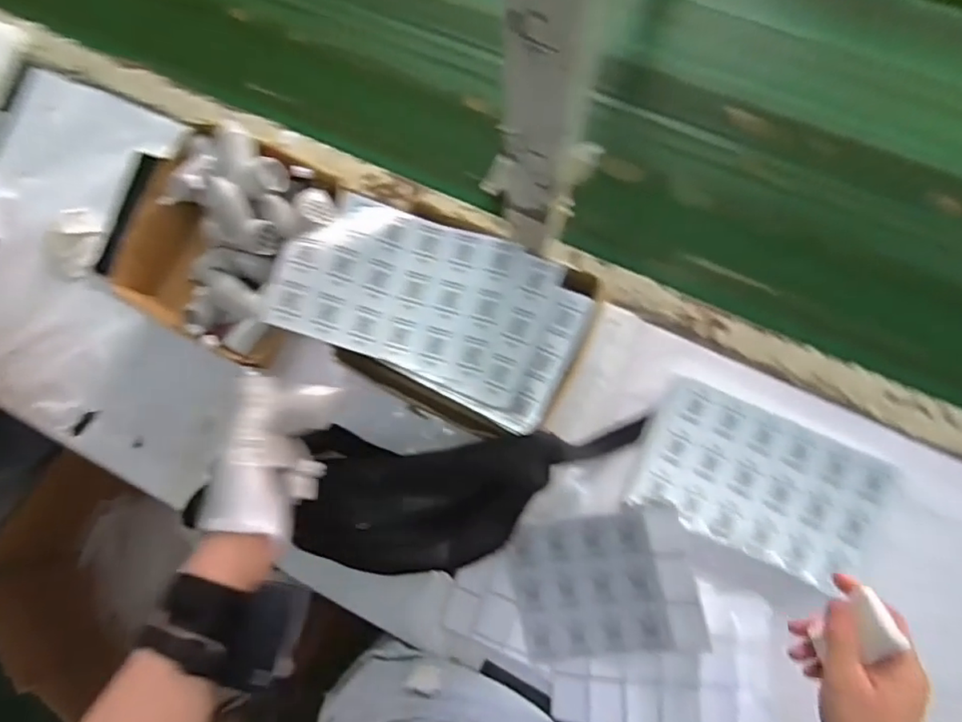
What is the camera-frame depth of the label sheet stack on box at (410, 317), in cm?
52.0
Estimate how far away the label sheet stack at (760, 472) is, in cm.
56.0
